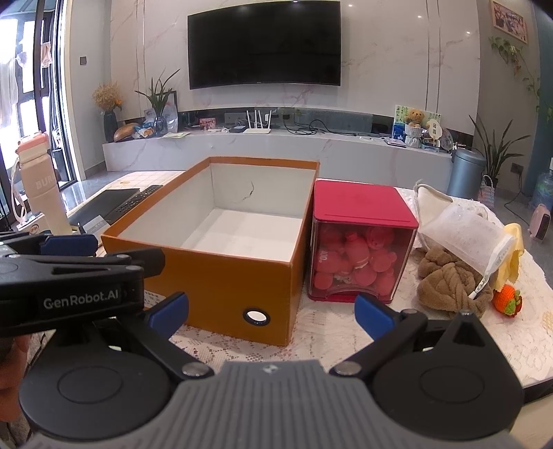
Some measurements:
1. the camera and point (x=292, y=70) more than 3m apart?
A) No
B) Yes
A
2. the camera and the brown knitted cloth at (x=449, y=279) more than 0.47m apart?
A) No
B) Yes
A
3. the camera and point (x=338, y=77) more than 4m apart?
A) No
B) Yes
A
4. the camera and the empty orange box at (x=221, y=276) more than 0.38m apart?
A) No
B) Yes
A
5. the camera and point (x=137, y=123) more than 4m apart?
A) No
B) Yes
A
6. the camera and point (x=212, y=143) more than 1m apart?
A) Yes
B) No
A
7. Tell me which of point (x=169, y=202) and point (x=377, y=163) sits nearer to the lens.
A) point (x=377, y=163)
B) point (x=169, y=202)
B
